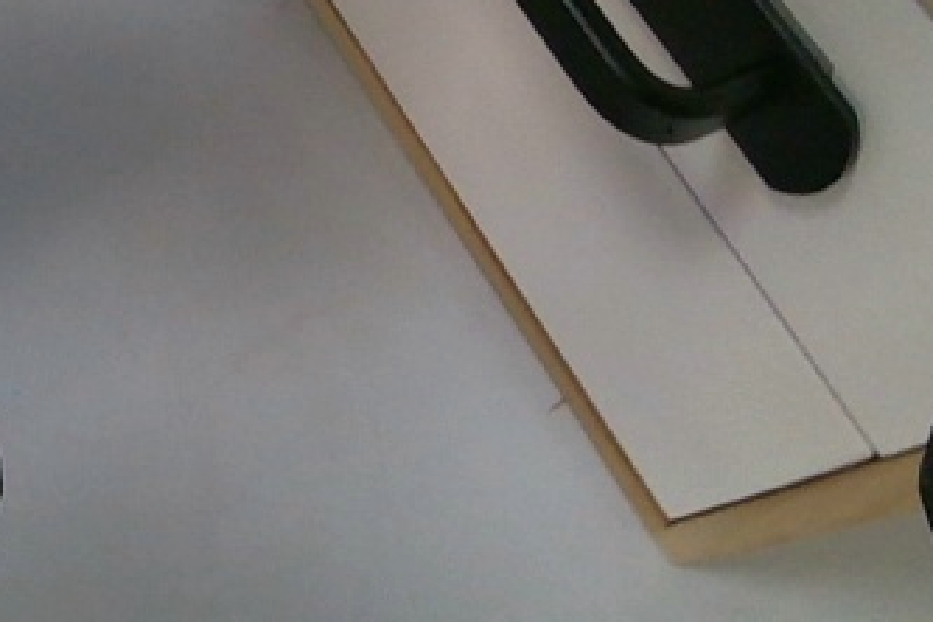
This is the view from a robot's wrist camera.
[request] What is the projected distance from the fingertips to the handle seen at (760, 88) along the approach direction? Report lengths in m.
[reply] 0.115 m.
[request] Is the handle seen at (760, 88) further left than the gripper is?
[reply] No.
